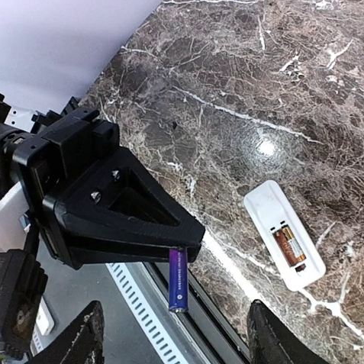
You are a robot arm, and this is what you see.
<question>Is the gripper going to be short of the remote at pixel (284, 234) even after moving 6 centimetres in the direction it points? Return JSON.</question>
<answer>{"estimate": true}</answer>
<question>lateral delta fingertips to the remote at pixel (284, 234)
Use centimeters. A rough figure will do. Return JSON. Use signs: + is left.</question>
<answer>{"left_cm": -12}</answer>
